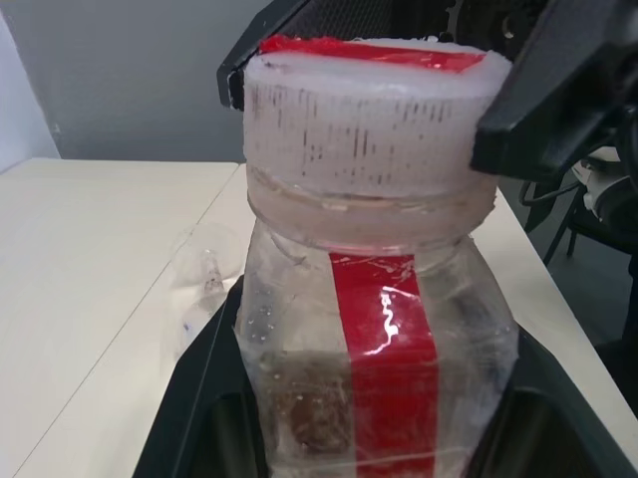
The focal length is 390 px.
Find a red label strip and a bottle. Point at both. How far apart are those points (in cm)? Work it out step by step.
Red label strip: at (395, 412), depth ≈ 5.8 cm
Bottle: at (377, 334), depth ≈ 5.8 cm
Gap in the image plane ≈ 1.2 cm
Depth gap = 5.8 - 5.8 = 0.0 cm
Straight-line distance = √(gap in the image plane² + depth gap²) = √(1.2² + 0.0²) = 1.2 cm
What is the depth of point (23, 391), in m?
0.28
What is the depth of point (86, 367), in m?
0.30
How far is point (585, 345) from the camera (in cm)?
31.1
